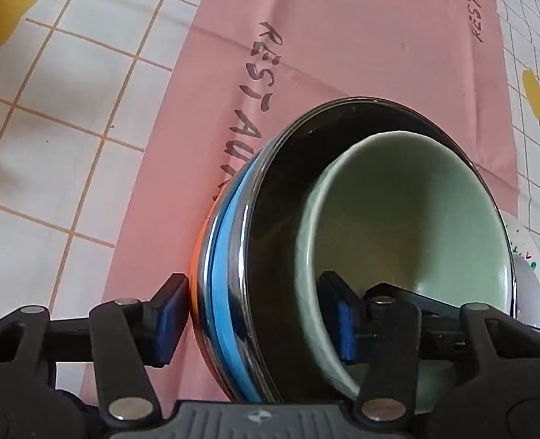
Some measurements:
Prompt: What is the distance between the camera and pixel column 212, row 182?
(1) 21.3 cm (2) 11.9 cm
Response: (1) 21.3 cm

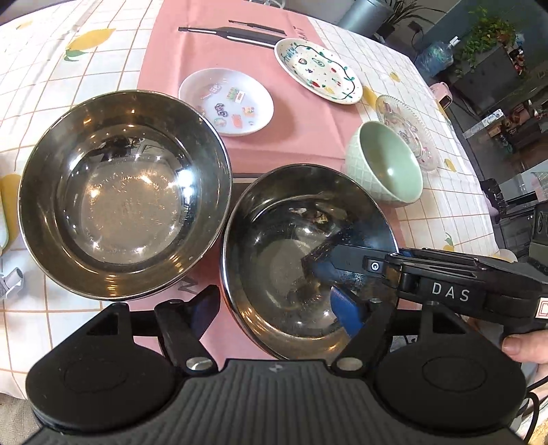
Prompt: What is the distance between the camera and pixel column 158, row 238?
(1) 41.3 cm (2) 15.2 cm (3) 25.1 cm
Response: (2) 15.2 cm

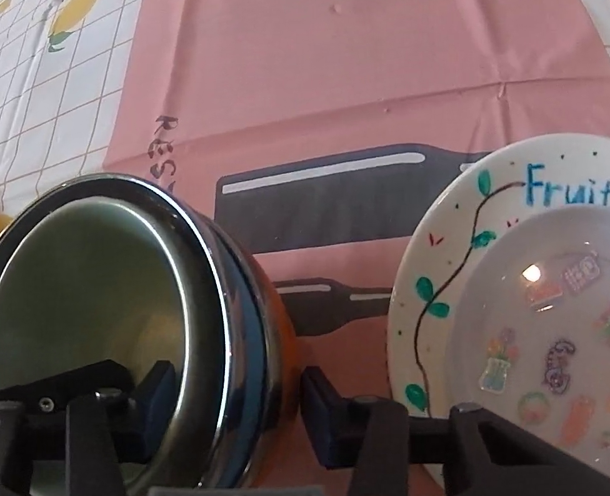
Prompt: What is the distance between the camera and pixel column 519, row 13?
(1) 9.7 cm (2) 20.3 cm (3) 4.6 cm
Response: (2) 20.3 cm

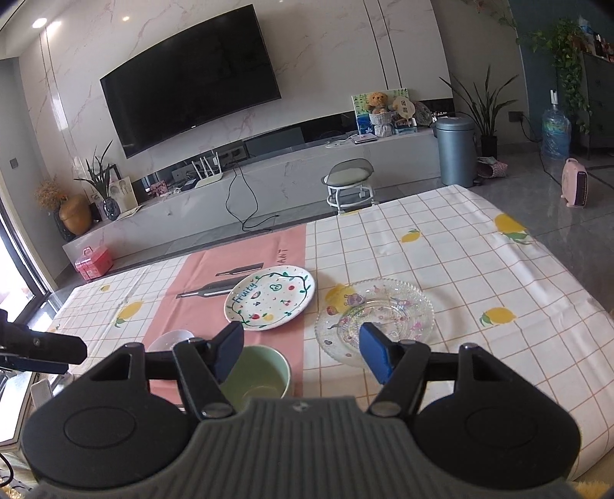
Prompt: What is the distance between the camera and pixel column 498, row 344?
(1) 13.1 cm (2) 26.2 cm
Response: (2) 26.2 cm

